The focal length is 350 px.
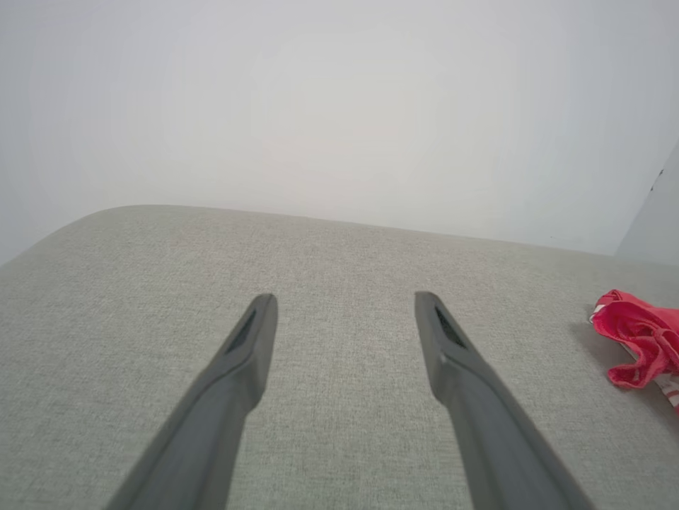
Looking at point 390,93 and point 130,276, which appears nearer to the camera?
point 130,276

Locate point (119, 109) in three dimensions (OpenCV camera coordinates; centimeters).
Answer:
(-39.5, -26.1, 61.6)

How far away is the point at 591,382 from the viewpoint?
27.2 centimetres

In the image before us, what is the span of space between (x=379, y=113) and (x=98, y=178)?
1.824 ft

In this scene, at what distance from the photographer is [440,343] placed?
8.2 centimetres

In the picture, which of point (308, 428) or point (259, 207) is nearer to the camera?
point (308, 428)

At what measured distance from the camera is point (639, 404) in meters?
0.258

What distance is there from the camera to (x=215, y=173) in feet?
2.204

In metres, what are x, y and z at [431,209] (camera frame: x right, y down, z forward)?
(0.191, -0.094, 0.706)

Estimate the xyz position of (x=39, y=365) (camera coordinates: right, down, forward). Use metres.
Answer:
(-0.215, 0.080, 0.250)

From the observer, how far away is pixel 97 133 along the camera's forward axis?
0.636 metres

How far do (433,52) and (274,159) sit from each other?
0.338 meters

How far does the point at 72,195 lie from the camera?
2.277 ft

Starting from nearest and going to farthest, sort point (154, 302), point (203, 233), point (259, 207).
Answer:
1. point (154, 302)
2. point (203, 233)
3. point (259, 207)

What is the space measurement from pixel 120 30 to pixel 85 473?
64.1 cm

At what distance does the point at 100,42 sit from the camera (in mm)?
560

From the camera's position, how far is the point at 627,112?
23.97 inches

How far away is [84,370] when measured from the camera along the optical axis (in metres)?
0.249

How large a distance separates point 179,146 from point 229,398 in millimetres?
679

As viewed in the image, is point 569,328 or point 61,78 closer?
point 569,328

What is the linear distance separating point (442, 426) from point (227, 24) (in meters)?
0.630

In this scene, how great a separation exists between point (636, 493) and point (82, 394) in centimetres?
36.6

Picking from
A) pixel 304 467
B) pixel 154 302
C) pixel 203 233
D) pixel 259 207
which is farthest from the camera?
pixel 259 207
